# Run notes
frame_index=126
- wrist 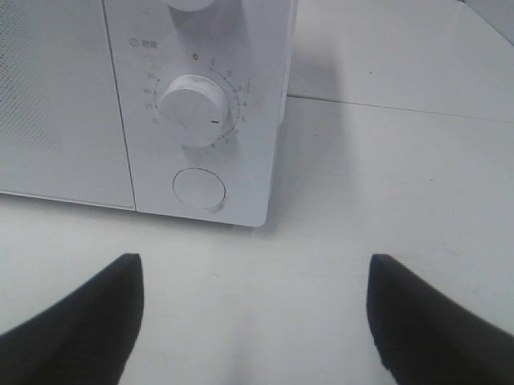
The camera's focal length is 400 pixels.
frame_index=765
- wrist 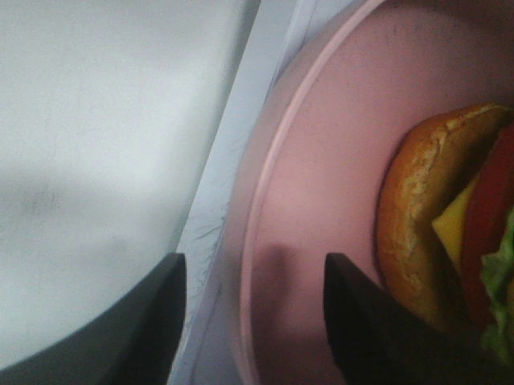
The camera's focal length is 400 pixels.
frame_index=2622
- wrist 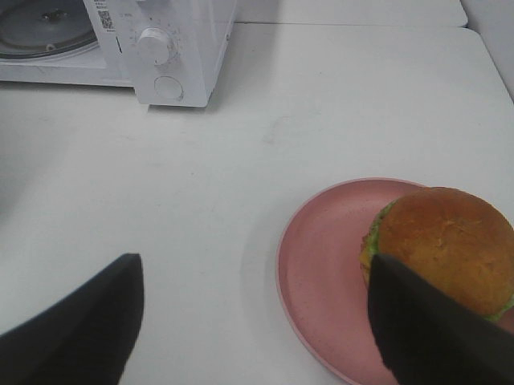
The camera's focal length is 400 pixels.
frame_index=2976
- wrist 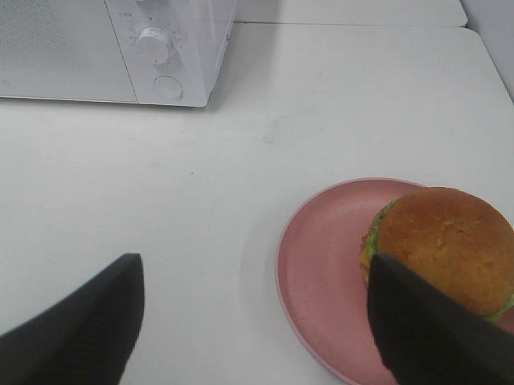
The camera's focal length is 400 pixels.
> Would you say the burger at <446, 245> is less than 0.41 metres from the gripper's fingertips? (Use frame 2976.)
yes
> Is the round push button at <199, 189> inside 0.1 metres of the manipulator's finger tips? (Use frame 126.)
no
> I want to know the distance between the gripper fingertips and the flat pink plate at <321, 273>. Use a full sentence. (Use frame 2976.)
The straight-line distance between the gripper tips and the flat pink plate at <321, 273> is 0.257 metres.
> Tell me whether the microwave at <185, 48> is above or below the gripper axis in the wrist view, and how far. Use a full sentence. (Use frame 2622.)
The TCP, moving up or down in the tool frame to center on the microwave at <185, 48>, needs to go 0.046 metres up.
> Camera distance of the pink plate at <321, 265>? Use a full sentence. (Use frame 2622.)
Relative to the camera, the pink plate at <321, 265> sits at a depth of 0.370 metres.
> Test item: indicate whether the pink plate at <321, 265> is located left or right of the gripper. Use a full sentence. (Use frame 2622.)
Relative to the end effector, the pink plate at <321, 265> falls on the right.
